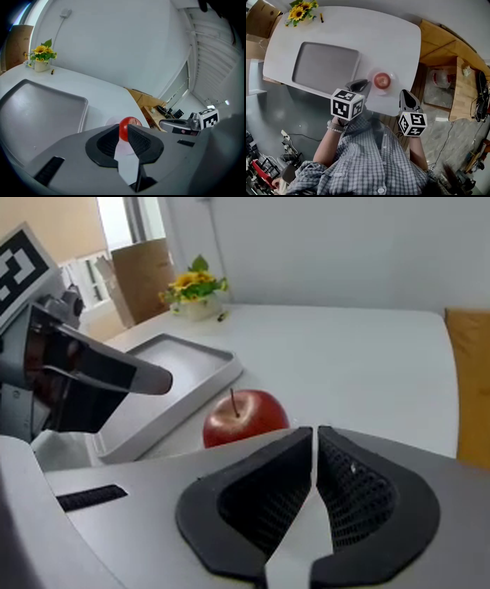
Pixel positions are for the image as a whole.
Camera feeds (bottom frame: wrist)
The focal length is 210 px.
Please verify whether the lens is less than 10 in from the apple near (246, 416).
Yep.
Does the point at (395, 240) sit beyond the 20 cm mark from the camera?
Yep.
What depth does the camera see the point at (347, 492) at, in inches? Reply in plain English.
The point at (347, 492) appears at a camera distance of 3.4 in.
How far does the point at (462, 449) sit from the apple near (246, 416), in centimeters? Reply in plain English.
A string stretched from the apple near (246, 416) to the point at (462, 449) would measure 59.4 cm.
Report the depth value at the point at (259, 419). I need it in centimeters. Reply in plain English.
The z-distance from the camera to the point at (259, 419) is 18.1 cm.
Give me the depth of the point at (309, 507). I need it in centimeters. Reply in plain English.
Seen from the camera, the point at (309, 507) lies at a depth of 18.2 cm.
